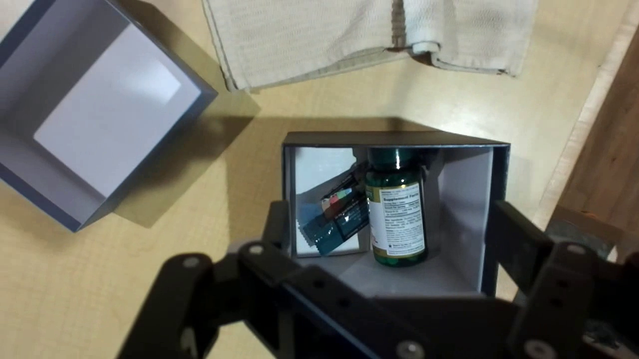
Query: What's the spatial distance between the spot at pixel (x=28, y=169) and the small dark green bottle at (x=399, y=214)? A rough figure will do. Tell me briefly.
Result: I'd say 31 centimeters.
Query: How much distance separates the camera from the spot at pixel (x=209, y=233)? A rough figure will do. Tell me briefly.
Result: The spot at pixel (x=209, y=233) sits about 36 centimeters away.
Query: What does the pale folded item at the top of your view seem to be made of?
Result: Woven fabric
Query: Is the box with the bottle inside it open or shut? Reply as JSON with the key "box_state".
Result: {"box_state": "open"}
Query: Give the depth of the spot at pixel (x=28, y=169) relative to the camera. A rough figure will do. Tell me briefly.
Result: It's roughly 31 centimeters from the lens.
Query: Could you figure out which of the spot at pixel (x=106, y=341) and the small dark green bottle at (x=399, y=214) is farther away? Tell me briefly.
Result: That would be the spot at pixel (x=106, y=341).
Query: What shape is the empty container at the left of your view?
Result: Rectangular, like a box
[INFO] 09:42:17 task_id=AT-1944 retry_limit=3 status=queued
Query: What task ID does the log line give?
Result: AT-1944
